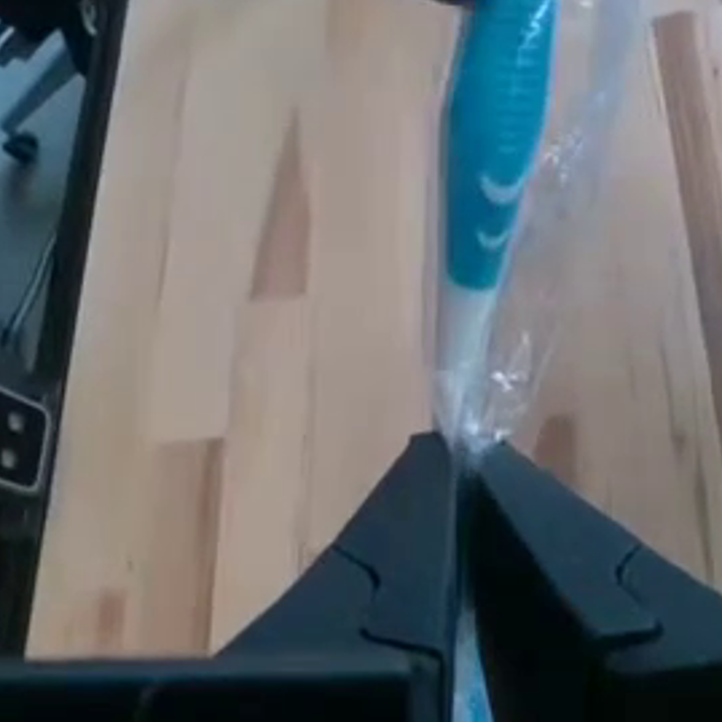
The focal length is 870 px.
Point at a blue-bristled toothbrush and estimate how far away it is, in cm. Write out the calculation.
Position in the image: (503, 71)
Endpoints: (447, 123), (539, 138)
Size in the image = √((539 − 447)² + (138 − 123)²) = 93 px
True size ≈ 1.0 cm
Distance = focal length × true size ÷ size in the image = 870 × 1.0 ÷ 93 = 9.4 cm
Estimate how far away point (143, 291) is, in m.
0.457
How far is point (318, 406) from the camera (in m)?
0.397
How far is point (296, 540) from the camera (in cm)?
37.0
